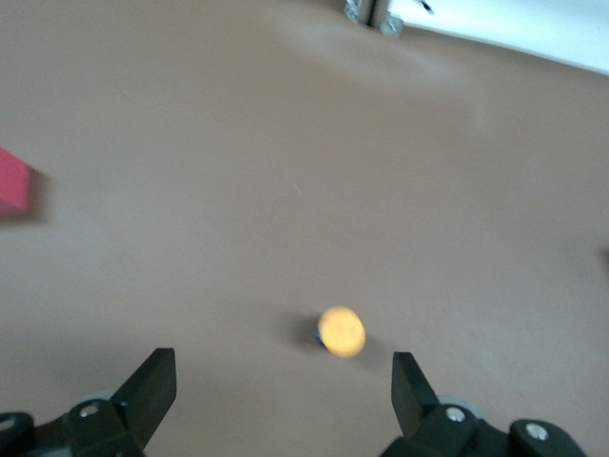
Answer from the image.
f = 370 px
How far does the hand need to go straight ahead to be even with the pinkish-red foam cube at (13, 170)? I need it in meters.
0.256 meters.

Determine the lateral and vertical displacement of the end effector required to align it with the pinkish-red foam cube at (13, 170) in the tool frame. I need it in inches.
Left 12.6 inches and up 4.3 inches.

